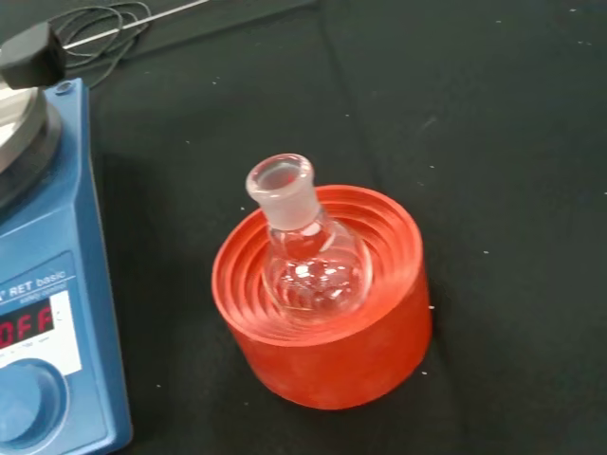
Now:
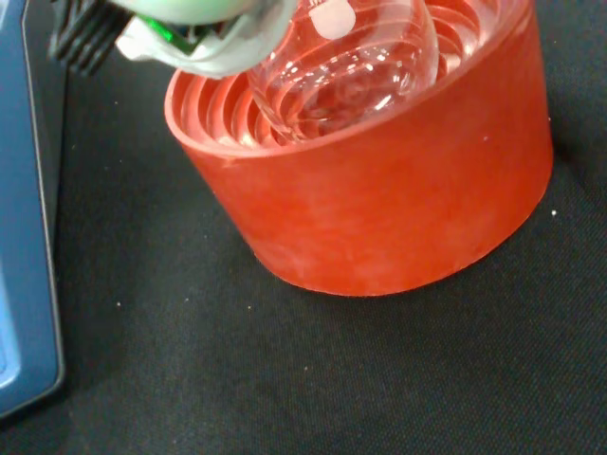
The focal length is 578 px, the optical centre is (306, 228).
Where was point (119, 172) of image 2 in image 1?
[156, 278]
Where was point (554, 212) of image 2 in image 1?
[424, 373]
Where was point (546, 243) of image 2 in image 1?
[418, 391]
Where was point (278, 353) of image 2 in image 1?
[263, 436]
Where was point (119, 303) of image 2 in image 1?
[159, 385]
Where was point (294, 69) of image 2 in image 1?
[291, 273]
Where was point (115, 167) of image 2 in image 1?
[153, 273]
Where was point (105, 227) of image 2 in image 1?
[148, 324]
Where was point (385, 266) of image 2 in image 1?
[329, 397]
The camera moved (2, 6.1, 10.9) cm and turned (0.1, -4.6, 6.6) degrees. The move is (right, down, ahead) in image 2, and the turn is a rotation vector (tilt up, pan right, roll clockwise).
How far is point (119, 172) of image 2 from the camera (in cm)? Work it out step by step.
Match in image 1: (156, 278)
Lens distortion: small
Corrected for the turn = (156, 278) rotated by (-0.1, 4.6, -6.6) degrees = (211, 292)
Parallax in y = 292 - 172 = 120 px
Pixels from centre = 292 - 228 = 64 px
Depth = (focal length · move down - pixels from centre · move ahead) / parallax = (578 · 6.1 - 64 · 10.9) / 120 = (3525.8 - 697.6) / 120 = 2828.2 / 120 = 23.6 cm
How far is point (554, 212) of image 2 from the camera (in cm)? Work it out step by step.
Match in image 1: (424, 373)
Lens distortion: small
Corrected for the turn = (424, 373) rotated by (-0.1, 4.6, -6.6) degrees = (490, 360)
Parallax in y = 360 - 212 = 148 px
Pixels from centre = 360 - 228 = 132 px
Depth = (focal length · move down - pixels from centre · move ahead) / parallax = (578 · 6.1 - 132 · 10.9) / 148 = (3525.8 - 1438.8) / 148 = 2087 / 148 = 14.1 cm
